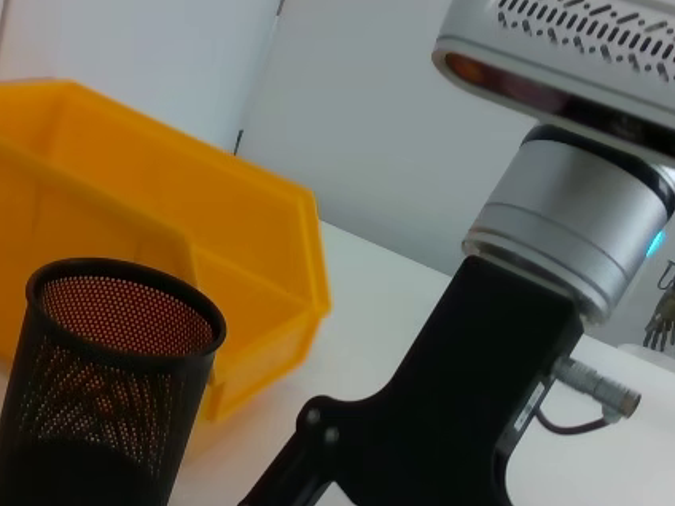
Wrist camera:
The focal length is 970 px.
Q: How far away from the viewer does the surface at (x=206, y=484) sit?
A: 470 millimetres
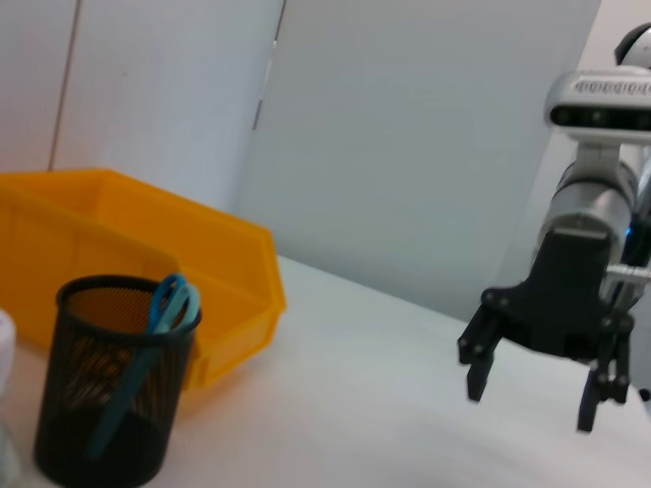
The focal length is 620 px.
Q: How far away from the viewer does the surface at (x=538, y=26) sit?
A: 764 millimetres
